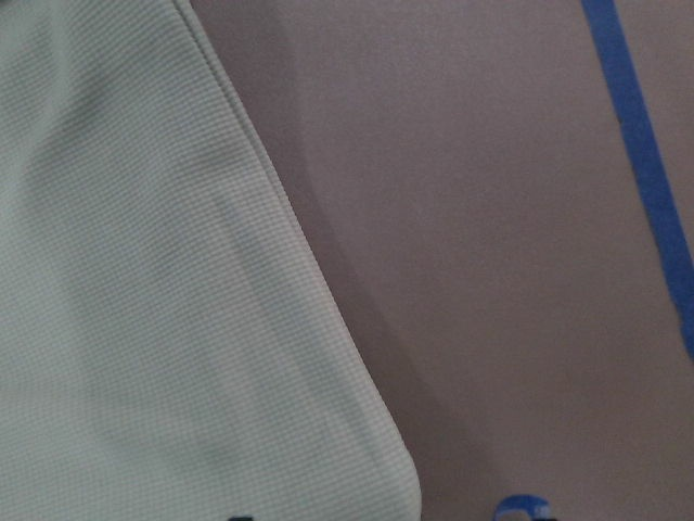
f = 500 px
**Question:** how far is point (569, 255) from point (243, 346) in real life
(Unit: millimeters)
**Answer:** 120 millimeters

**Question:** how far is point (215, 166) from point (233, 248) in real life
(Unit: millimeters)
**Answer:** 30 millimeters

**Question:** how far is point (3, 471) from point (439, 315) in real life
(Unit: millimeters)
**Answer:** 178 millimeters

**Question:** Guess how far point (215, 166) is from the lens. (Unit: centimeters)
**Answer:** 18.3 centimeters

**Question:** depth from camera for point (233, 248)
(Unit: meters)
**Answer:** 0.184 meters

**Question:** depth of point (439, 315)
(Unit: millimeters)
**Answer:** 178 millimeters

